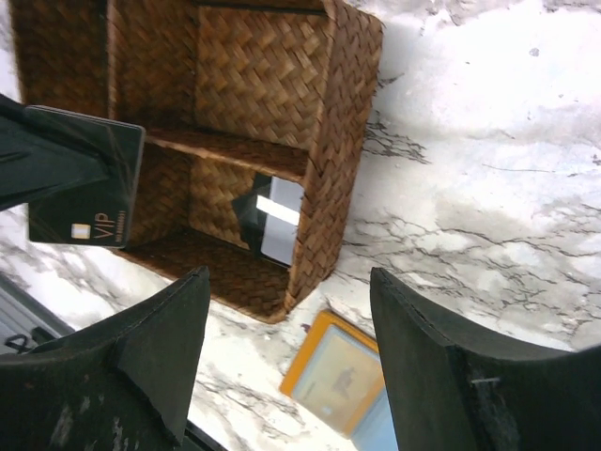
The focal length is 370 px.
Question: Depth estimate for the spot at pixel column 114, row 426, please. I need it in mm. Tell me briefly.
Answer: Estimated at 74 millimeters.

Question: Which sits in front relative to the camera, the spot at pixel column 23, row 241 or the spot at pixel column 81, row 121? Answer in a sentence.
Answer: The spot at pixel column 81, row 121 is closer.

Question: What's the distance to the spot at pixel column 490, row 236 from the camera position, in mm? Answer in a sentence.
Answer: It's about 235 millimeters away.

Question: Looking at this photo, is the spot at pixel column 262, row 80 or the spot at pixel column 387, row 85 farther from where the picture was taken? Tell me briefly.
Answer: Looks like the spot at pixel column 262, row 80.

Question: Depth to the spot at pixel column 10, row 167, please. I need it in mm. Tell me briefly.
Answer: Approximately 186 millimeters.

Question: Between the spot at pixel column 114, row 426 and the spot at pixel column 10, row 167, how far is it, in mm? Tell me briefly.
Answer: Roughly 173 millimeters in a straight line.

